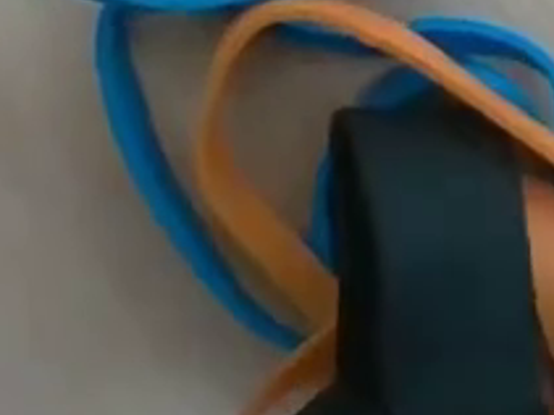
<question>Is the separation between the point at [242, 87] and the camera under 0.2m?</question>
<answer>yes</answer>
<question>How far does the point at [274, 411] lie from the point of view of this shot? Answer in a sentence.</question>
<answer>I'd estimate 0.112m.</answer>
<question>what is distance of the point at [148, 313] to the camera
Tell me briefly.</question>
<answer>Maybe 0.119m.</answer>
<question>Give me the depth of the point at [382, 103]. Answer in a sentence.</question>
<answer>The point at [382, 103] sits about 0.101m away.</answer>
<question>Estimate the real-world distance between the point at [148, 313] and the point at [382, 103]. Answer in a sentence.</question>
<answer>I'd say 0.044m.</answer>
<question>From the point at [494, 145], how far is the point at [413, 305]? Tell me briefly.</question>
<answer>Roughly 0.021m.</answer>
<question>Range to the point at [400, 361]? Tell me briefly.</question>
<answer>Maybe 0.088m.</answer>
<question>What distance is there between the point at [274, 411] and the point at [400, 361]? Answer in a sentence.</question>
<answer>I'd say 0.030m.</answer>
